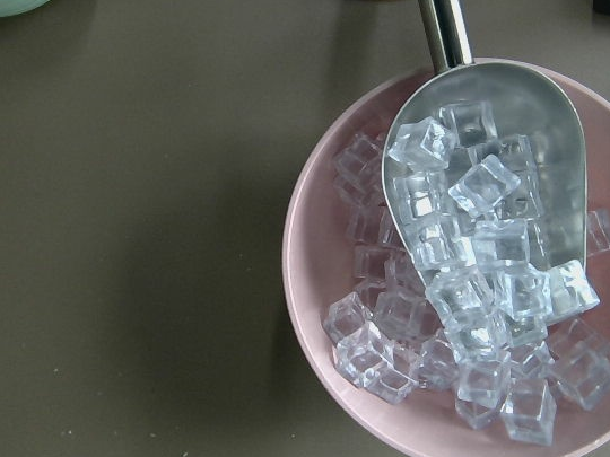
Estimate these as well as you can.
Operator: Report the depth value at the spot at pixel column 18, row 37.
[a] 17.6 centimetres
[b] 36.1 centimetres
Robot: [b]
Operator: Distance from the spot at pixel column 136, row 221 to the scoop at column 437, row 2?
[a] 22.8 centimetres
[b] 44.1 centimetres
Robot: [a]
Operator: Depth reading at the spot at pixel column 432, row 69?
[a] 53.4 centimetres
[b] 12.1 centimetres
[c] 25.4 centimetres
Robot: [c]
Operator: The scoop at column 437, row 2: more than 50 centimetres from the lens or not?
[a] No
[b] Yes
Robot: [a]
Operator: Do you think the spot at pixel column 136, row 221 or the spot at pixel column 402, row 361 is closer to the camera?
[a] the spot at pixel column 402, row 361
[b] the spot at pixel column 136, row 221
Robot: [a]
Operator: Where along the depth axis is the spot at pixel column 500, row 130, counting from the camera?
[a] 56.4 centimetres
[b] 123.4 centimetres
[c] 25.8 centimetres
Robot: [c]
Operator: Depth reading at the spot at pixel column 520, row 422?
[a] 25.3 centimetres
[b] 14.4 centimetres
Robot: [a]
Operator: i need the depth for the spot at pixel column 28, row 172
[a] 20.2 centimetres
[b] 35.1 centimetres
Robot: [b]
